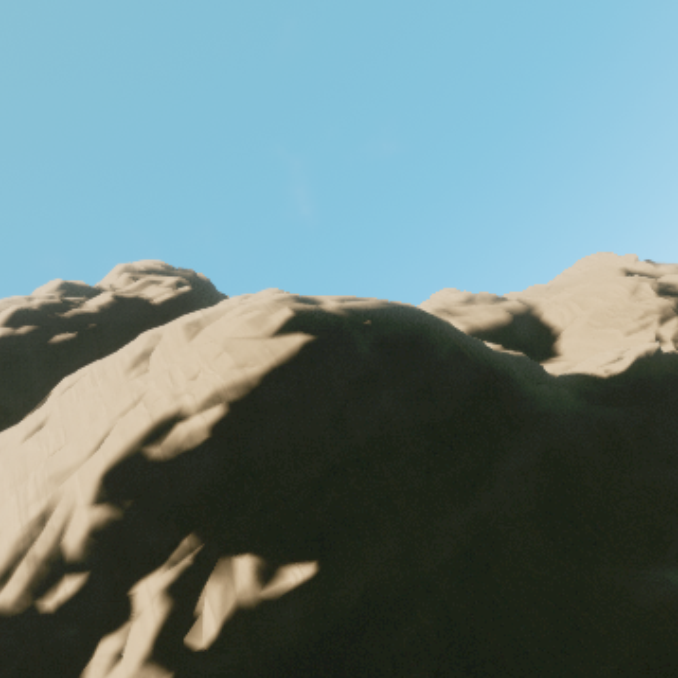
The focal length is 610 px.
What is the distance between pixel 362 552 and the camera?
29.3m

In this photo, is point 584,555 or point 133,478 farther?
point 584,555

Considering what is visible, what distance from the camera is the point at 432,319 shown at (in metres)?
44.5

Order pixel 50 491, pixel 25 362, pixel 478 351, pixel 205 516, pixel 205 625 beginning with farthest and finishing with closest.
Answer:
1. pixel 25 362
2. pixel 478 351
3. pixel 50 491
4. pixel 205 516
5. pixel 205 625

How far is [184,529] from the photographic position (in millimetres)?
29929

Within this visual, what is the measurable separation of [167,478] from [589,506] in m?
25.7

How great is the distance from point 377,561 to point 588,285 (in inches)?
2254

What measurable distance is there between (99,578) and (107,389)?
14128 millimetres

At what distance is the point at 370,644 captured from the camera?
2689 centimetres

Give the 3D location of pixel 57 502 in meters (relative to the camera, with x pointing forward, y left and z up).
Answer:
(31.55, 13.38, -7.90)

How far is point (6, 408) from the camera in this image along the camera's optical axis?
50.4 metres

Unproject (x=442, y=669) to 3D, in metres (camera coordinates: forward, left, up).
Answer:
(27.75, -4.86, -15.05)

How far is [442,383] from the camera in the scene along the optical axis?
41537 millimetres

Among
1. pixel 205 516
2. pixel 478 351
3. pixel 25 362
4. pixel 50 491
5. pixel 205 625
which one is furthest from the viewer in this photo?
pixel 25 362

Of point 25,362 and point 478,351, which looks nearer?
point 478,351

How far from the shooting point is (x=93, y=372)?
43.8m

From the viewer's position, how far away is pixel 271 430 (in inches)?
1309

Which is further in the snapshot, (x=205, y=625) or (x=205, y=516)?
(x=205, y=516)

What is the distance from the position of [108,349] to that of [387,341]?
27599 mm

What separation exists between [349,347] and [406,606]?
16.7m

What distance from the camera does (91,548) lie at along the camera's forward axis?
30000mm

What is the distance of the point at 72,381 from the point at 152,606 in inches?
878

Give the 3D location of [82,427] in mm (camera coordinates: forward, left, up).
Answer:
(38625, 15061, -5213)
